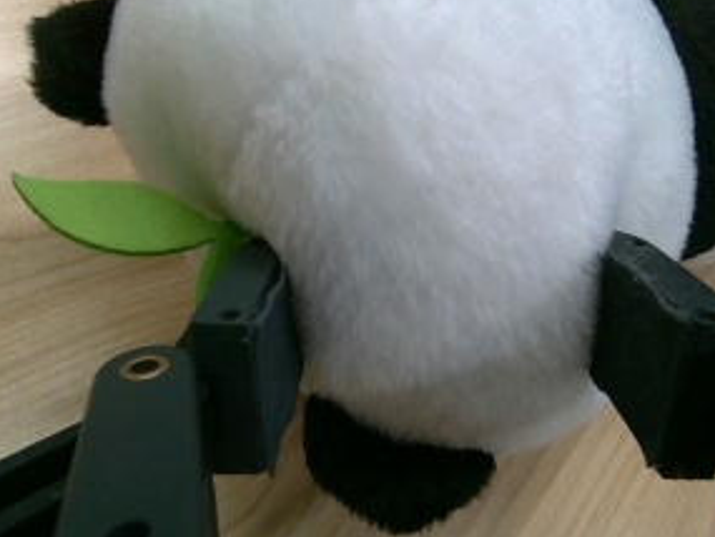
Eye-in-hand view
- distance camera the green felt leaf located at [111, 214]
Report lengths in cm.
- 10.2 cm.
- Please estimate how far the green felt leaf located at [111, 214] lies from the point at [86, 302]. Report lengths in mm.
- Close to 52 mm.
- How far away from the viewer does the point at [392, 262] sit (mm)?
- About 81 mm from the camera.
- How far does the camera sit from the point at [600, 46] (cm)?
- 8.4 cm, roughly.
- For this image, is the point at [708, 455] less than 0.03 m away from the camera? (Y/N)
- N
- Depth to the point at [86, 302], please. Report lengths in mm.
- I'd estimate 144 mm.
